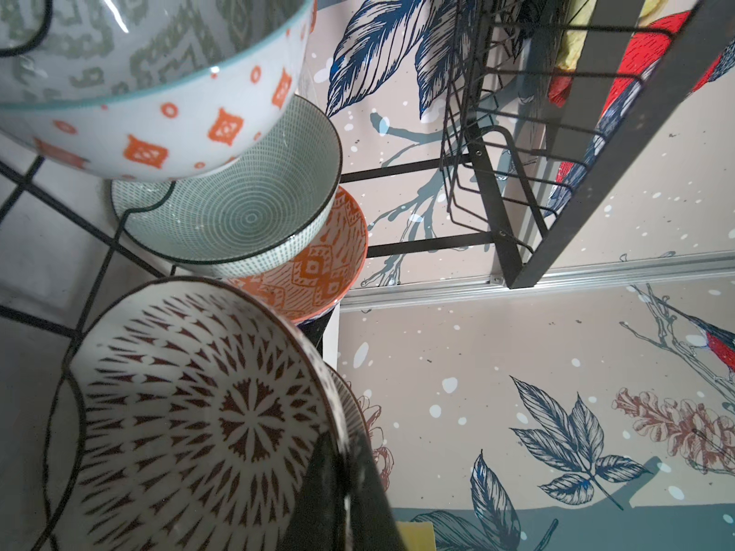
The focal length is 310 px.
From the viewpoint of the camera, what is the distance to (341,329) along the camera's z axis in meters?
0.79

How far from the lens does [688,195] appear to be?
65.0 cm

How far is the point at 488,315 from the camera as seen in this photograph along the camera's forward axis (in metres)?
0.76

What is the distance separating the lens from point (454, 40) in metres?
0.45

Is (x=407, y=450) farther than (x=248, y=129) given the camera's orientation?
Yes

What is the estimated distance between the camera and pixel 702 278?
0.74 metres

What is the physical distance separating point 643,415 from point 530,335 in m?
0.21

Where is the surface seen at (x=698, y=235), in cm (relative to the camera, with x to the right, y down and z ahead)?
(69.7, -8.1, 72.1)

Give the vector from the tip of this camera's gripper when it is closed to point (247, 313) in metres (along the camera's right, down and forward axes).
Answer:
(-0.036, -0.035, 0.020)

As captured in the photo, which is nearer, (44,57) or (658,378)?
(44,57)

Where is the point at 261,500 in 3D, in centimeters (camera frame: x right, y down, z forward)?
(-4.4, 8.6, 12.5)

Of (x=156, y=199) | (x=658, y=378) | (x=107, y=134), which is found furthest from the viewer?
(x=658, y=378)

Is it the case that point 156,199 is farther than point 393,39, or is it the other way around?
point 393,39

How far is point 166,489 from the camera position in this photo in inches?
4.81

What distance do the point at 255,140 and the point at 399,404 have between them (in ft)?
2.10

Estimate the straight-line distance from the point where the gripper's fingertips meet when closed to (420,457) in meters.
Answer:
0.58

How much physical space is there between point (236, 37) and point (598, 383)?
764 millimetres

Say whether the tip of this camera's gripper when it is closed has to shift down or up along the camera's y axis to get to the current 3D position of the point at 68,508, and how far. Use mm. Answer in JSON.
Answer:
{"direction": "down", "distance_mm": 29}

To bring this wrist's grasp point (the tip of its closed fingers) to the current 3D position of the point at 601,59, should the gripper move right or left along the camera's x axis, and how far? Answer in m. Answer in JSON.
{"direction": "right", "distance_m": 0.236}

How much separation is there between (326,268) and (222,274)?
0.350ft

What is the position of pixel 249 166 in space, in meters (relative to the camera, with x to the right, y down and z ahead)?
(-0.071, -0.060, 0.177)

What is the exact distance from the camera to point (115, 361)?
0.11 m

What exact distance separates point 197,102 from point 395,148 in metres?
0.53

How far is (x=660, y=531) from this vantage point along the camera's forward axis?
0.50 metres

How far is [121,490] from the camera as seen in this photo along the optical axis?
114 mm

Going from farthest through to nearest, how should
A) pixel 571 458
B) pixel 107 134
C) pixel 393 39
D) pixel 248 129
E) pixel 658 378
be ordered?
pixel 658 378 > pixel 571 458 > pixel 393 39 > pixel 248 129 > pixel 107 134

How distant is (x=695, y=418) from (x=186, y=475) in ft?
2.62
